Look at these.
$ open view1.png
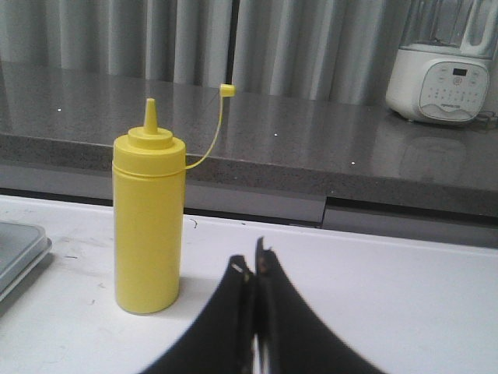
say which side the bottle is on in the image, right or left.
left
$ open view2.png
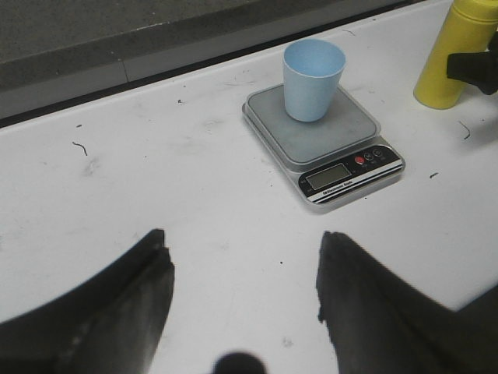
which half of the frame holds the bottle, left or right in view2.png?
right
